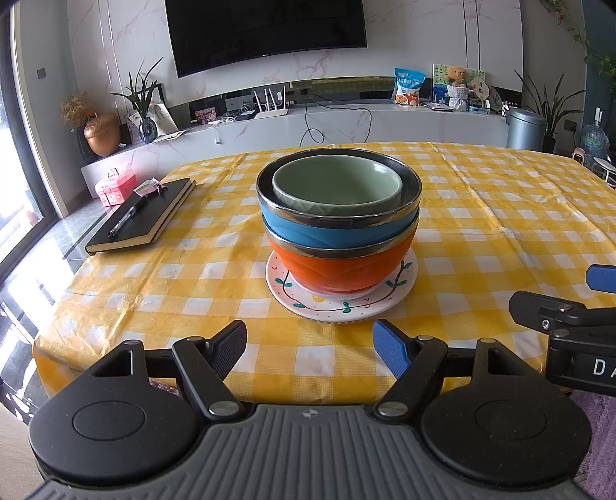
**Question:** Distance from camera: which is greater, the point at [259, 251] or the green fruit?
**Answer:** I don't see a green fruit.

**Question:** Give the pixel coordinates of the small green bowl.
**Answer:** [337, 189]

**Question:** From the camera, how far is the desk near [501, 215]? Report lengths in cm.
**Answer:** 33.5 centimeters

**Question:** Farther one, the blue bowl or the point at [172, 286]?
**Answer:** The point at [172, 286]

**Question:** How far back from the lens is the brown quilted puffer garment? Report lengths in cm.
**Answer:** I don't see the brown quilted puffer garment anywhere in the frame.

